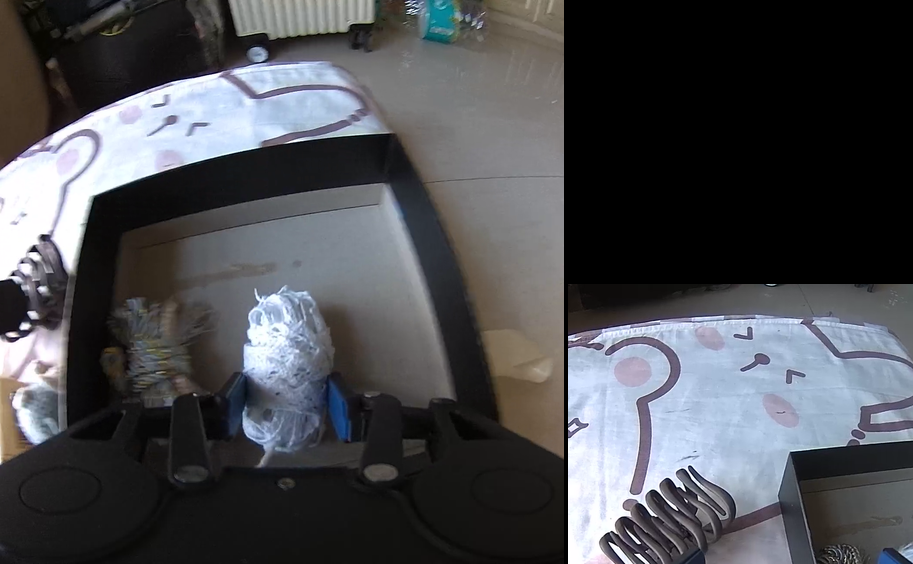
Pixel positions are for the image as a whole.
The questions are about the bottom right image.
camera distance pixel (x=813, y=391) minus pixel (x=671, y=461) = 0.062m
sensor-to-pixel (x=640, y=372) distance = 0.387m
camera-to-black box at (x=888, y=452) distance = 0.260m
